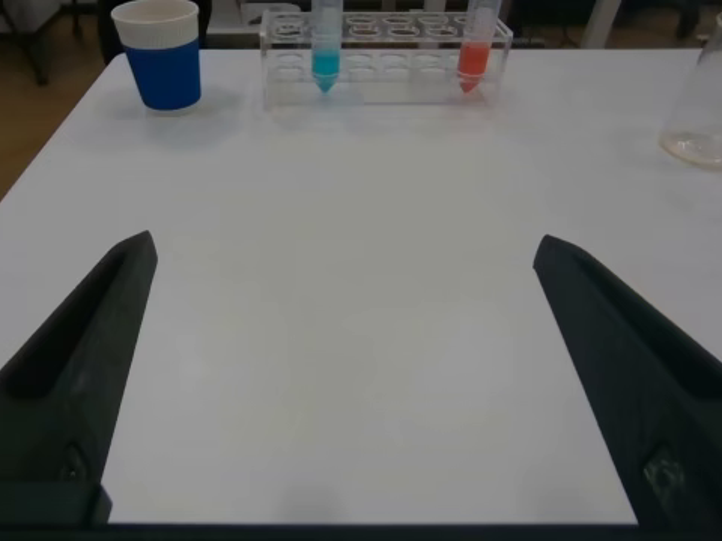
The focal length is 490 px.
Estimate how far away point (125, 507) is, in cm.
21.8
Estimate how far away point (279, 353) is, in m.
0.278
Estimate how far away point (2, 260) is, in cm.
33.3
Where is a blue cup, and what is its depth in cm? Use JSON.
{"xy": [157, 23], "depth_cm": 41.7}
